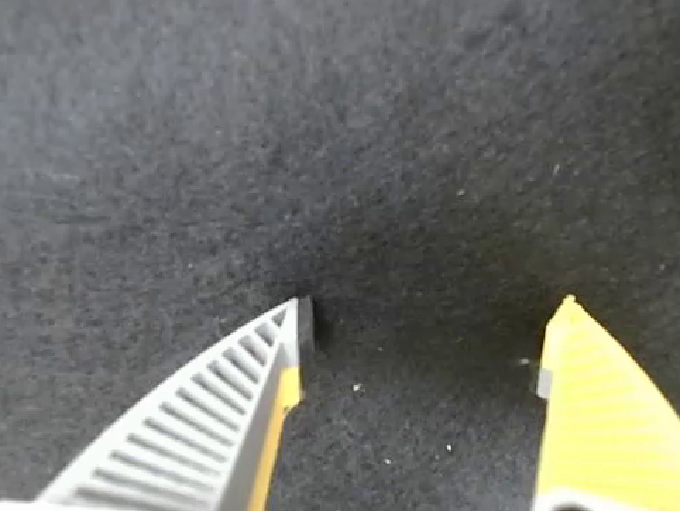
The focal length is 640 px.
So how far away from us is pixel (610, 51) in this picture? Use centimeters.

~7.3 centimetres.

I want to know how far pixel (249, 244) is from the camera. Use centimeters.

~8.9 centimetres.

Range to pixel (399, 254)? Use centimeters.

~8.9 centimetres.

depth of pixel (366, 105)
Use centimeters.

~7.8 centimetres.

